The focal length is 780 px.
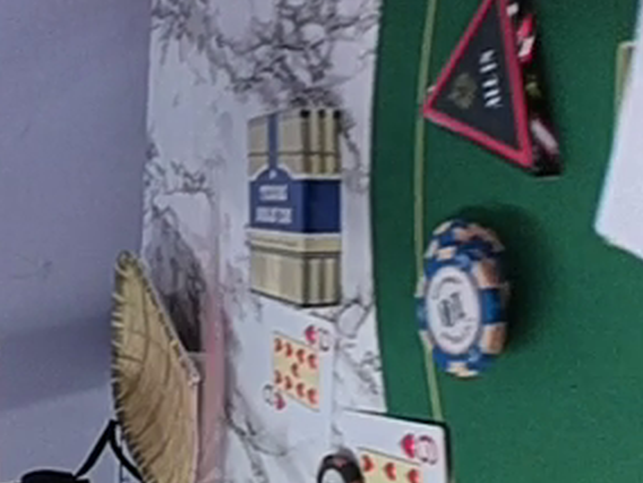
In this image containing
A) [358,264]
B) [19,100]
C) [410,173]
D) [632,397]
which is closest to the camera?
[632,397]

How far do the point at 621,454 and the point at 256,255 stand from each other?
229 millimetres

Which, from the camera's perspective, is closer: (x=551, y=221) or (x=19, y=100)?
(x=551, y=221)

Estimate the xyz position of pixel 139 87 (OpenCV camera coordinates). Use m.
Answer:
(-0.166, -0.143, 0.695)

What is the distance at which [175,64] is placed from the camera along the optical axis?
1.904 feet

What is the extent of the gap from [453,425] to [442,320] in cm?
5.0

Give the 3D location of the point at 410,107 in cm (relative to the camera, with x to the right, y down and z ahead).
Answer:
(3.5, -5.1, 29.8)

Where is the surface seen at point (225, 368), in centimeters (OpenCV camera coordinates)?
(-6.2, 8.3, 50.3)

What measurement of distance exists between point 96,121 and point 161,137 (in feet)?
0.34

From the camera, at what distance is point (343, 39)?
0.35 metres

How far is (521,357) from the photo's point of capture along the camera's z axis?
24.5 cm

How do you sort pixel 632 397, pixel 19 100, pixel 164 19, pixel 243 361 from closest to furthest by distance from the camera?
pixel 632 397 < pixel 243 361 < pixel 164 19 < pixel 19 100

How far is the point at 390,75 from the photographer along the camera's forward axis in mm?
311

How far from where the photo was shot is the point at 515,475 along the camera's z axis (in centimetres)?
24.6

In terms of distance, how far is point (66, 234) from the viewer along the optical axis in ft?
2.33

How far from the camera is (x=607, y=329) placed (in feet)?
0.69

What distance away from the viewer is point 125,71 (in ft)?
2.24

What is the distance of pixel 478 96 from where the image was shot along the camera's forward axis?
24.5 cm

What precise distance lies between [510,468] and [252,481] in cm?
24.9

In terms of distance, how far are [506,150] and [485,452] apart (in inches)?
4.04

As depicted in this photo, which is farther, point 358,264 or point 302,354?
point 302,354

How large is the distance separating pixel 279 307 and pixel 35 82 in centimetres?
37.2

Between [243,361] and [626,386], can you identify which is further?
[243,361]
